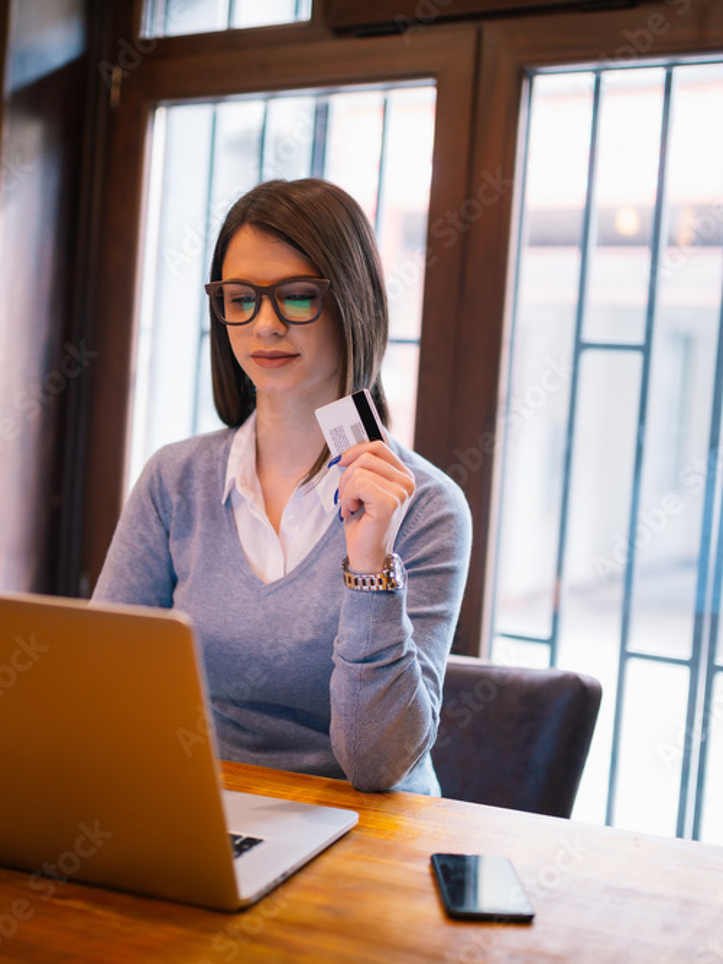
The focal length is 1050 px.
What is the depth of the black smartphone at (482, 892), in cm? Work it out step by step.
Edges: (430, 857), (532, 920)
Actual span across the line of sight ~ 9.6 cm
Span in pixels = sqrt((532 - 430)**2 + (920 - 857)**2) = 120 px
Depth = focal length * actual span / span in pixels = 1050 * 9.6 / 120 = 84.0 cm
